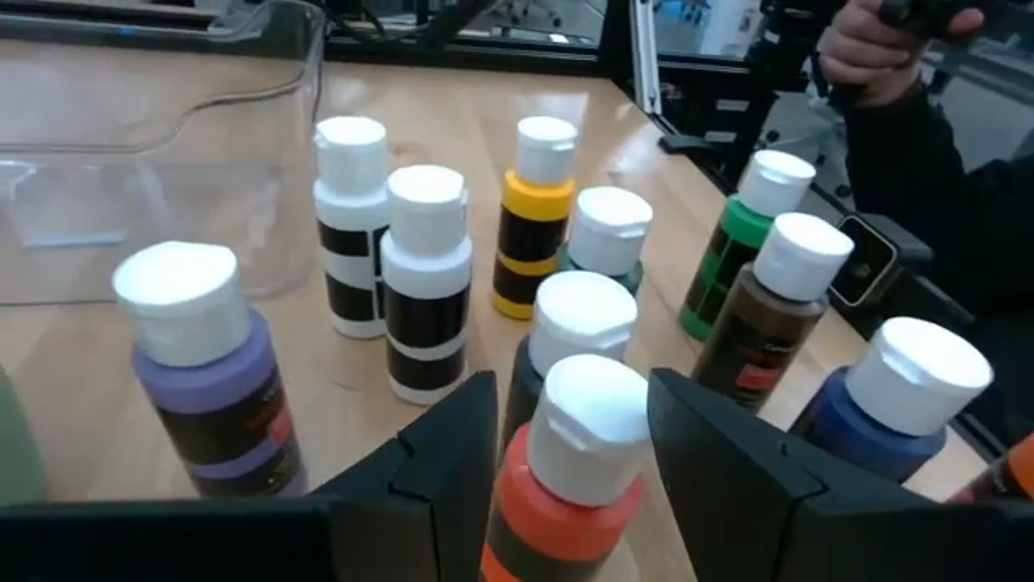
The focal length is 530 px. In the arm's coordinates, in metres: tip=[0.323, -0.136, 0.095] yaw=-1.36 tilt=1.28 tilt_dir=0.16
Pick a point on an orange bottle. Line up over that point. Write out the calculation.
Orange bottle: at (569, 487)
Going straight down, the gripper lands at: (569, 389)
Gap right in the picture ~ 0.003 m
Gap up in the picture ~ -0.012 m
Picture right, in the arm's axes = (cos(yaw), sin(yaw)) = (cos(-1.36), sin(-1.36)) = (0.209, -0.978)
Picture up, in the arm's axes = (-sin(yaw), cos(yaw)) = (0.978, 0.209)
Move = gap right * picture right + gap up * picture up = 0.003 * (0.209, -0.978) + (-0.012) * (0.978, 0.209) = (-0.011, -0.005) m
Target = tip + move = (0.323, -0.136) + (-0.011, -0.005) = (0.312, -0.141) m
Distance to move = sqrt((-0.011)**2 + (-0.005)**2) = 0.012 m
Already lined up (within 0.02 m)? 0.012 < 0.02, so yes
